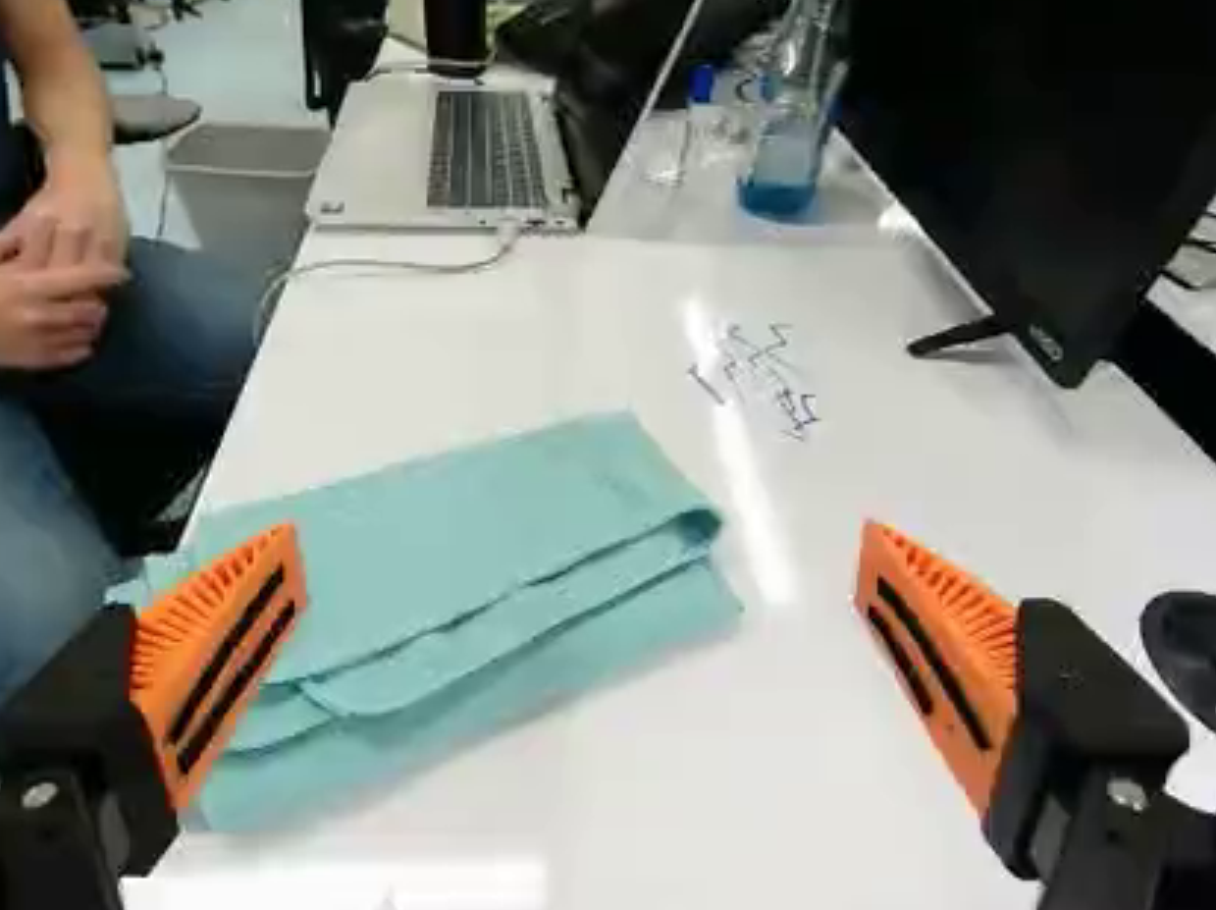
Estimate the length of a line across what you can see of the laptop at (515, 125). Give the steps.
True size ≈ 30.2 cm
Opposite edges: (360, 228), (702, 3)
Apparent size = √((702 - 360)² + (228 - 3)²) = 409 px
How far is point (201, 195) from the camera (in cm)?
154.8
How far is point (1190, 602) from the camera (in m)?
0.353
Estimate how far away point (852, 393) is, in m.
0.461
